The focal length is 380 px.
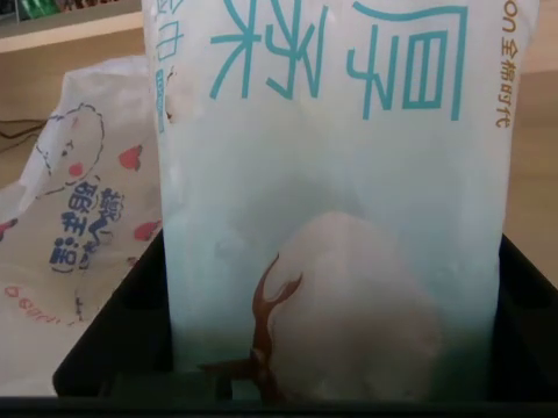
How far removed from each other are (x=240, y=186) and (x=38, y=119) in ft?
2.79

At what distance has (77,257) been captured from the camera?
0.39 m

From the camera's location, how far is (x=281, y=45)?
7.2 cm

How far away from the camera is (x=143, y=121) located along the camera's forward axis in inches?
15.53

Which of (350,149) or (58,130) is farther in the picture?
(58,130)

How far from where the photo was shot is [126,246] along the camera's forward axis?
1.289 feet

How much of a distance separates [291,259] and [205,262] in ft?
0.06

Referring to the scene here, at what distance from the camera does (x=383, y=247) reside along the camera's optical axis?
0.07 meters

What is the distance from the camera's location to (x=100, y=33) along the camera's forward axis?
1.661 ft

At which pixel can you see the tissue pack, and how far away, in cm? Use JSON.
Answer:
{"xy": [331, 221], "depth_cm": 7.5}

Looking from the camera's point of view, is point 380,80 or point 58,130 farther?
point 58,130

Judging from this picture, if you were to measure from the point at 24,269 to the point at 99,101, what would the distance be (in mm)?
170

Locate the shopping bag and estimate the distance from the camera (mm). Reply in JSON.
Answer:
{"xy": [54, 221], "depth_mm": 375}

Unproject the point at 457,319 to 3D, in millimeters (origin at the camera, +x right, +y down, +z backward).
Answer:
(37, 23, -76)

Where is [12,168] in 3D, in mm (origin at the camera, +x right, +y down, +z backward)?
(-422, -64, -612)

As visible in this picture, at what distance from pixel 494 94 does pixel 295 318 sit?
0.06 metres

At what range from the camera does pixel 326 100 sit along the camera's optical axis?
7.2 cm

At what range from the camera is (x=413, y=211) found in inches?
2.90
